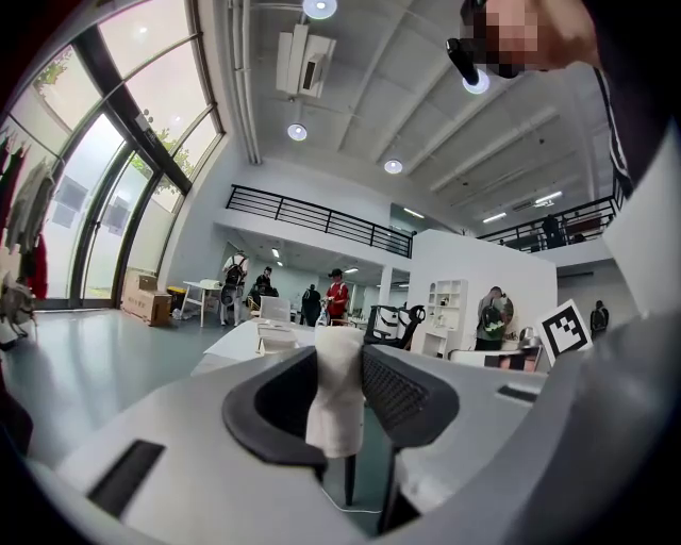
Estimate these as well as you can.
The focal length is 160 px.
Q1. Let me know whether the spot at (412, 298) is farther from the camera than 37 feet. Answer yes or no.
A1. no

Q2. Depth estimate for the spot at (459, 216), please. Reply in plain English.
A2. It's 22.3 feet away.

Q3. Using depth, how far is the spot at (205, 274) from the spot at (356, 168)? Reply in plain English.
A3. Roughly 19.8 feet.

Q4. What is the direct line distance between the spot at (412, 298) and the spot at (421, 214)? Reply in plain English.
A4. approx 11.9 feet

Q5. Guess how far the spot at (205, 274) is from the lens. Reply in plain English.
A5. I'd say 12.3 feet.

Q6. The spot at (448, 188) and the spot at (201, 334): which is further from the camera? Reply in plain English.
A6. The spot at (448, 188) is deeper.

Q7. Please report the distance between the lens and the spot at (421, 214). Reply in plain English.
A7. Around 19.9 feet.

